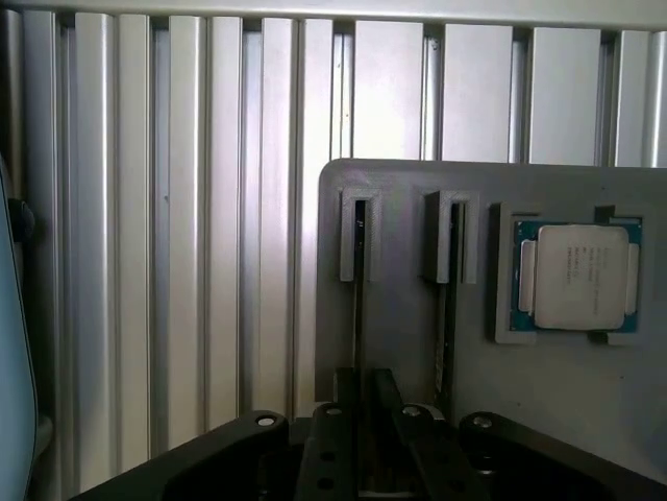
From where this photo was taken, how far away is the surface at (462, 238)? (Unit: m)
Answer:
Approx. 0.153m
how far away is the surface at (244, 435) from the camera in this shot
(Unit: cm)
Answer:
Approx. 9.2cm
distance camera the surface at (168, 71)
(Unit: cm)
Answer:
Approx. 18.0cm
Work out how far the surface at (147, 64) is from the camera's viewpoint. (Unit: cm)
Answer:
Approx. 17.8cm
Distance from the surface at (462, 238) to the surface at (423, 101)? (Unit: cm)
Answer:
Approx. 6.9cm
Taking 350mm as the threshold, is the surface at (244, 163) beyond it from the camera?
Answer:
No
